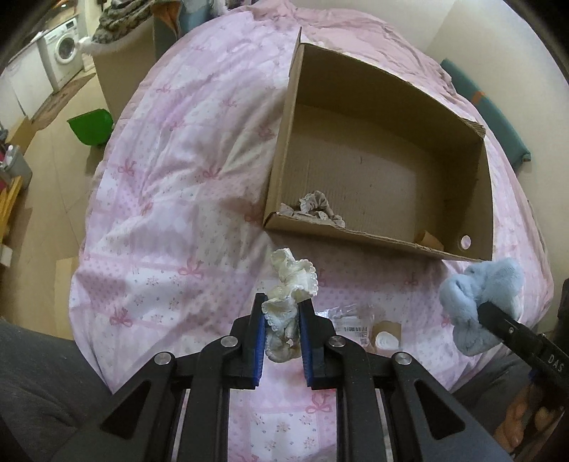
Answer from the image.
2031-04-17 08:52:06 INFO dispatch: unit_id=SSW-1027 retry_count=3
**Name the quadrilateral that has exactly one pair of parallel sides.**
A trapezoid (trapezium in British English)

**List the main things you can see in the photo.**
An open cardboard box, a clear plastic packet, a crumpled cream item held by a black gripper, a pale blue fluffy item, a pink patterned cloth and a washing machine.

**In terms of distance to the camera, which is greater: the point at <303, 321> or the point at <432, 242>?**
The point at <432, 242>

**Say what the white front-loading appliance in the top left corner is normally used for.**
Washing clothes

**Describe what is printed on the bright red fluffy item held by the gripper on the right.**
The fluffy item on the right is pale blue, not bright red, and no print is visible on it.

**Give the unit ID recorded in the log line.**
SSW-1027

